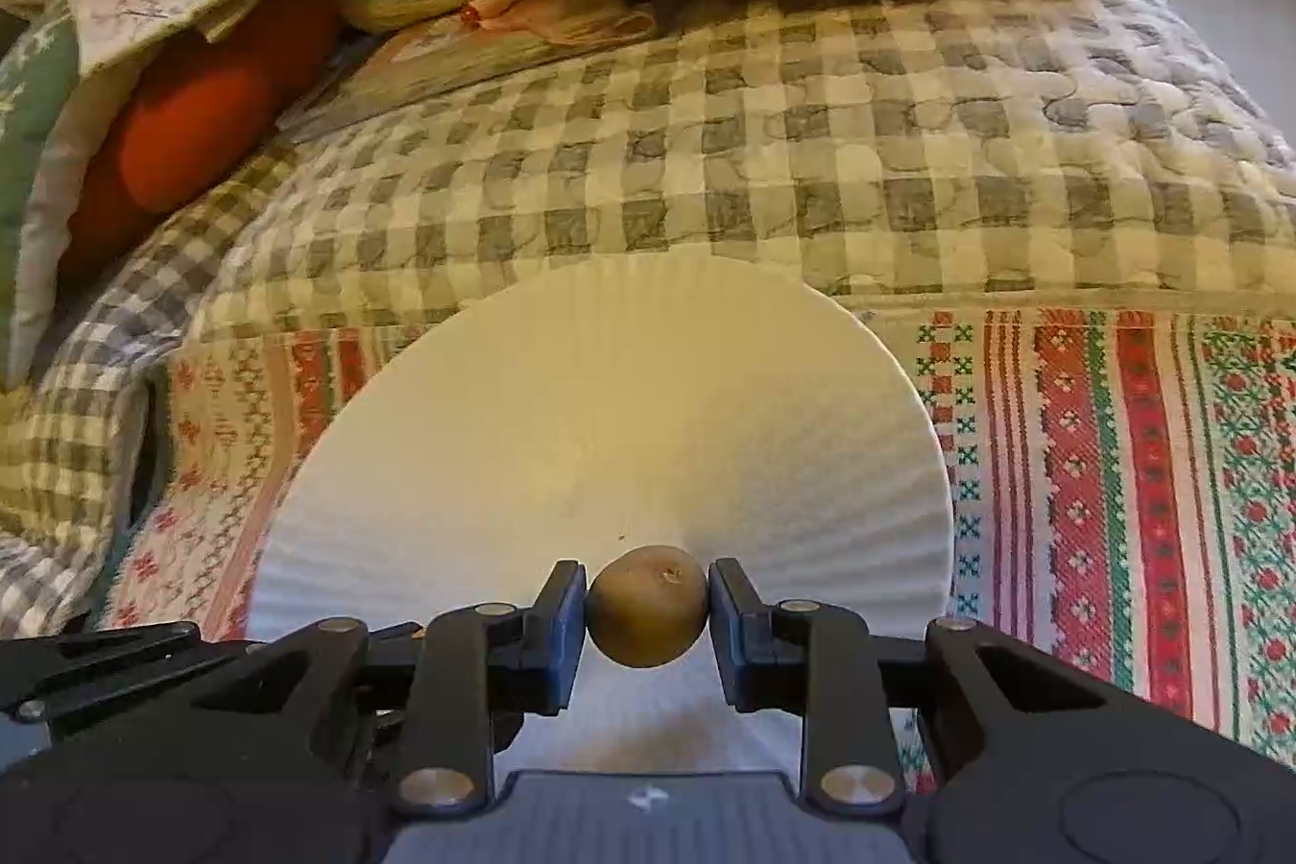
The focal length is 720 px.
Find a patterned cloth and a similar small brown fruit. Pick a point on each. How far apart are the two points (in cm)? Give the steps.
Patterned cloth: at (1180, 490), depth: about 17.0 cm
Similar small brown fruit: at (649, 607), depth: about 12.6 cm
Offset in the image plane: about 16.1 cm
Depth offset = 17.0 - 12.6 = 4.4 cm
Distance = sqrt(offset in the image plane^2 + depth offset^2) = sqrt(16.1^2 + 4.4^2) = 16.7 cm
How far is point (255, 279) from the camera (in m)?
0.307
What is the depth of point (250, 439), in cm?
32.4
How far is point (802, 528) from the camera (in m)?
0.182
